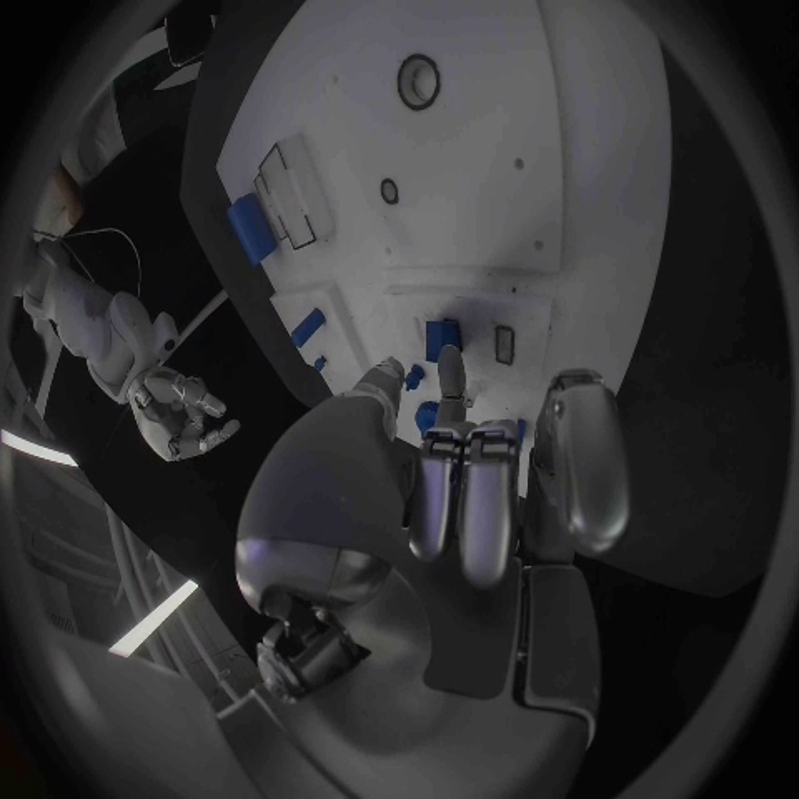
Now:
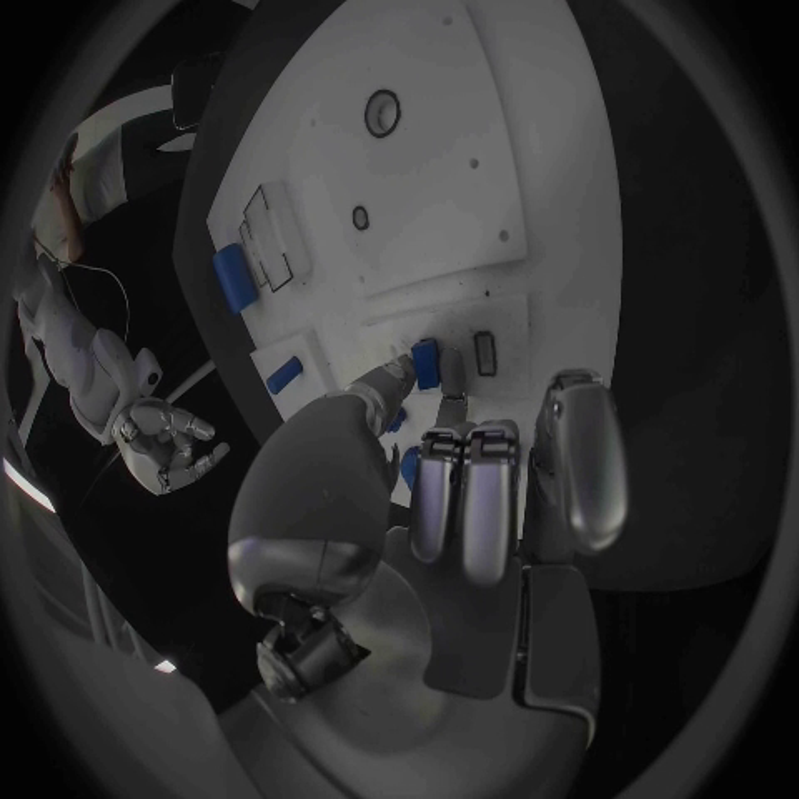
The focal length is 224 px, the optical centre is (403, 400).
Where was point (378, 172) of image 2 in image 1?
[411, 147]
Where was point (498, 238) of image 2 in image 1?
[532, 246]
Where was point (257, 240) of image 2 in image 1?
[274, 195]
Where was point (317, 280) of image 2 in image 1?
[340, 240]
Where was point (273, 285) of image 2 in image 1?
[294, 242]
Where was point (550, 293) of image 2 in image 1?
[574, 305]
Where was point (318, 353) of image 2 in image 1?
[341, 307]
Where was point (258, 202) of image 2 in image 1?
[275, 160]
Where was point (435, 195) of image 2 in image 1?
[472, 186]
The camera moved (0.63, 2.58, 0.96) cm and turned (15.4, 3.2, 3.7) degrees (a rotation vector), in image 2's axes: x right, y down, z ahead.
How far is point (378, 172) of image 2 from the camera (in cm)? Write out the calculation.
In image 1: (411, 147)
Lens distortion: too large to triangulate
Estimated depth ≈ 9.8 cm
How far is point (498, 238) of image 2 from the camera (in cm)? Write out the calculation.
In image 1: (532, 246)
Lens distortion: too large to triangulate
Estimated depth ≈ 9.1 cm
